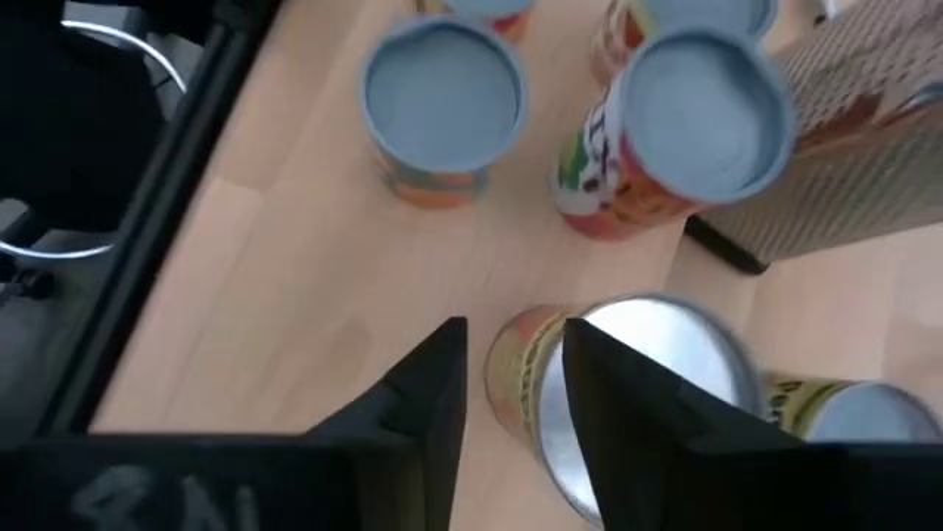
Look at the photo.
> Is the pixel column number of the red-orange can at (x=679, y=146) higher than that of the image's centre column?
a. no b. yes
b
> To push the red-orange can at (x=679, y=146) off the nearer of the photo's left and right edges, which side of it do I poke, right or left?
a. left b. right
a
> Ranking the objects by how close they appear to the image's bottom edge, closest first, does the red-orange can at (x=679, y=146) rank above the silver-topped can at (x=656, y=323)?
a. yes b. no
b
